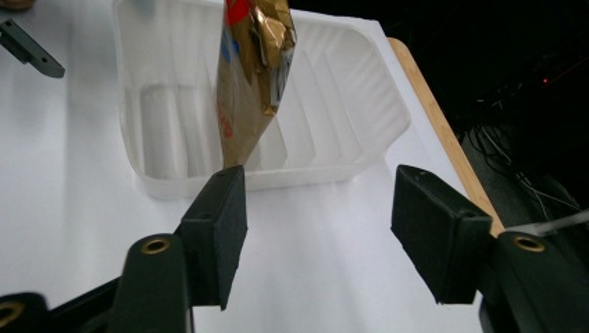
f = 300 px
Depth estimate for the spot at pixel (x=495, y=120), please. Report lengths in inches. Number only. 65.6
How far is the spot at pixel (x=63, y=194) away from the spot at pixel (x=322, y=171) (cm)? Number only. 20.9
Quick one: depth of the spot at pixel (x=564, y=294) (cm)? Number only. 5.1
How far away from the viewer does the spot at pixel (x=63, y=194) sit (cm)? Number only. 23.1
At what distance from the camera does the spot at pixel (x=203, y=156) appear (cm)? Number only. 28.8
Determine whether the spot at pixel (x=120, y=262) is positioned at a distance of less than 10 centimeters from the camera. No.
